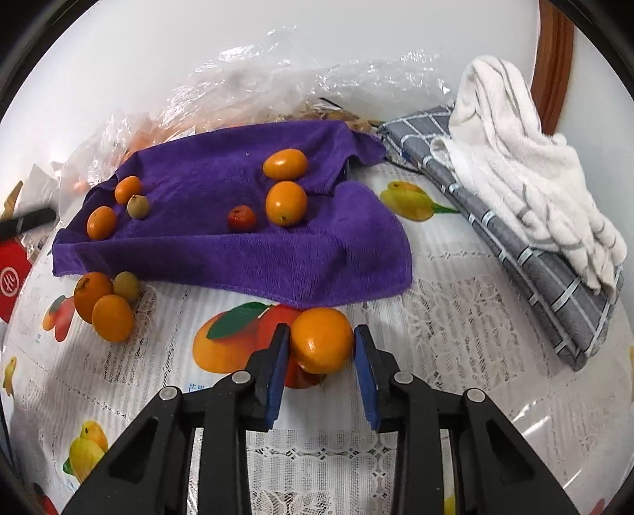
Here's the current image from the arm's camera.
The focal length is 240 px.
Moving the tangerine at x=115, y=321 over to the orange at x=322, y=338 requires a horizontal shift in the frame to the right.
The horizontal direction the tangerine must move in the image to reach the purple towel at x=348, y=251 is right.
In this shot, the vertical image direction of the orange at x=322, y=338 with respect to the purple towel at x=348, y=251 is down.
